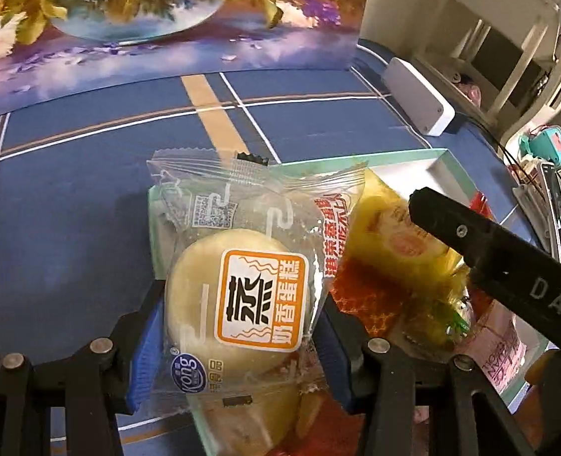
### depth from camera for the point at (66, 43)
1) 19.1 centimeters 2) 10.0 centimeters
1

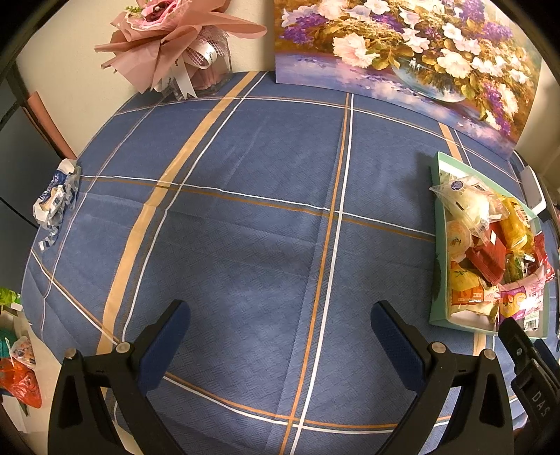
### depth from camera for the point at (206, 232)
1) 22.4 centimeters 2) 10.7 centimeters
1

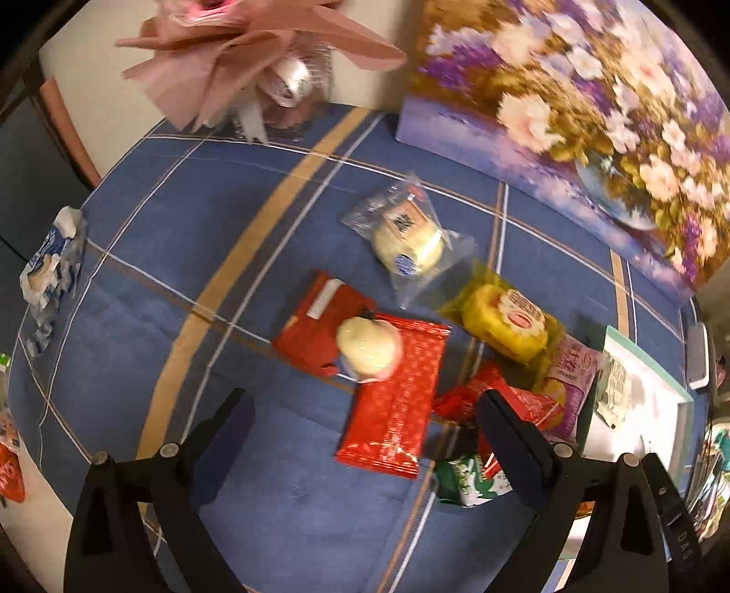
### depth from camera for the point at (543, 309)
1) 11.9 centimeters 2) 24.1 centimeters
2

